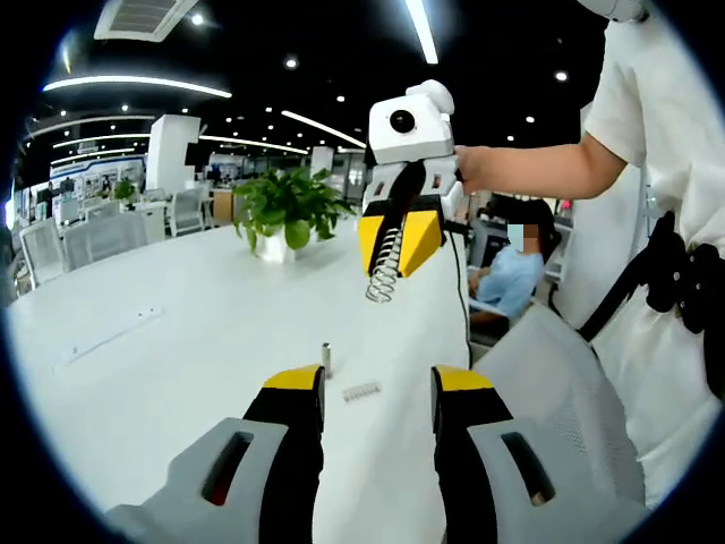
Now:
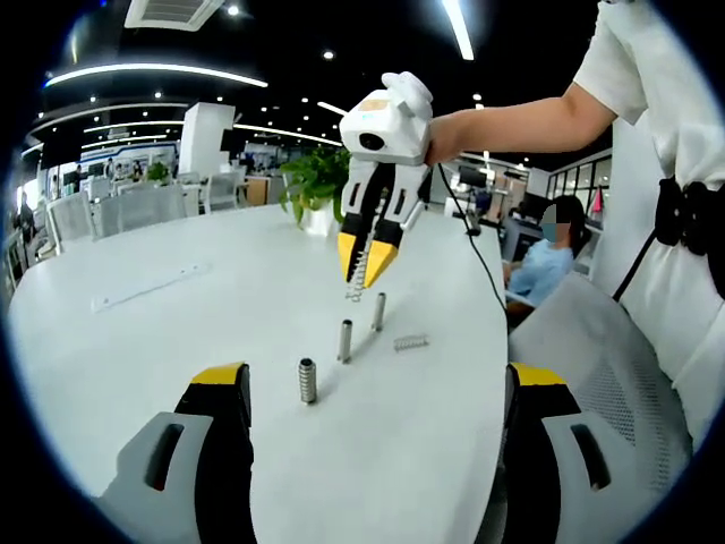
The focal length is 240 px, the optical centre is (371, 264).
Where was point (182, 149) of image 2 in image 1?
[149, 163]
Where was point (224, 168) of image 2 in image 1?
[189, 184]
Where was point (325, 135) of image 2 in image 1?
[290, 143]
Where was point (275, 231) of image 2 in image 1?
[234, 259]
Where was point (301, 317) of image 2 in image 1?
[252, 367]
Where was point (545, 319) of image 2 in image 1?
[510, 353]
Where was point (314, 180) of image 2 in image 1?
[264, 206]
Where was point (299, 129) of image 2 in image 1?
[264, 139]
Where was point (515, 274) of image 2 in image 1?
[484, 282]
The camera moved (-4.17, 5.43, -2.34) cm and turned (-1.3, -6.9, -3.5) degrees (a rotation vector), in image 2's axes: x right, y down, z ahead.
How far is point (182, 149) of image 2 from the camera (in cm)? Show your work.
In image 1: (149, 163)
Lens distortion: too large to triangulate
Depth by eye ≈ 389.2 cm
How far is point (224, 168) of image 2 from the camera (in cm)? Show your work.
In image 1: (189, 184)
Lens distortion: too large to triangulate
Depth by eye ≈ 269.8 cm
